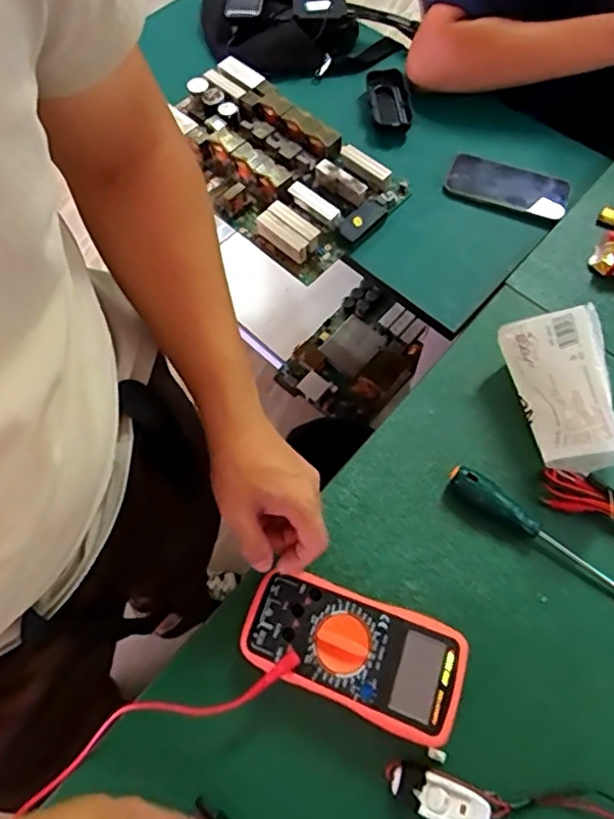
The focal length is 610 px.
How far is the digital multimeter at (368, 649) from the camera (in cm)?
49.8
